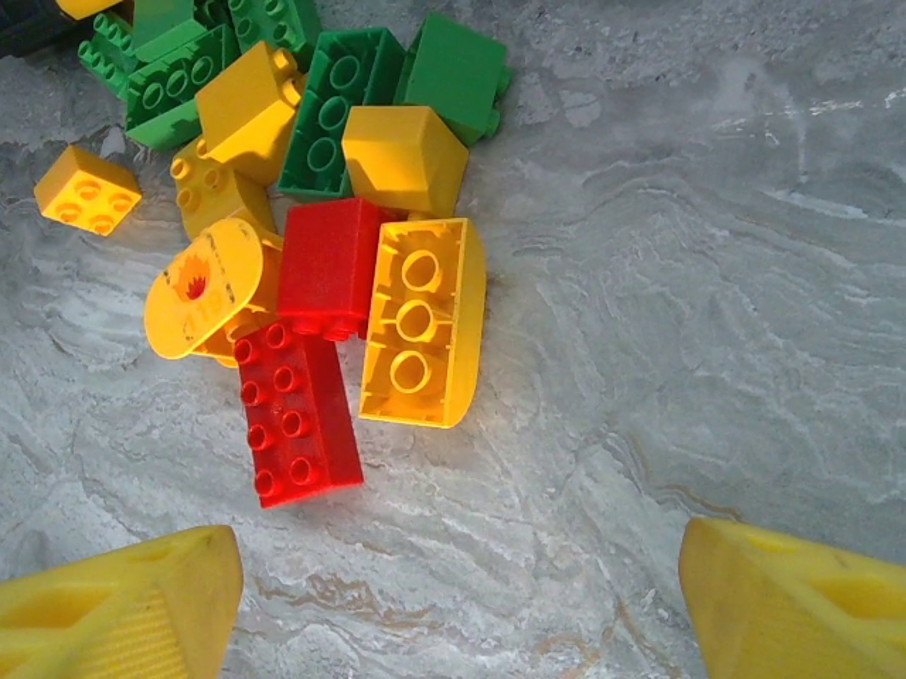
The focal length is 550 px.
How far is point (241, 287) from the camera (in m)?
0.194
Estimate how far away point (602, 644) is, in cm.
15.5
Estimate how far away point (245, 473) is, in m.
0.221
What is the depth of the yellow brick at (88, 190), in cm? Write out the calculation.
Real size ≈ 3.6 cm
Endpoints: (72, 226), (103, 159)
Size in the image = √((103 − 72)² + (226 − 159)²) = 74 px
Depth = focal length × real size ÷ size in the image = 550 × 3.6 ÷ 74 = 26.8 cm
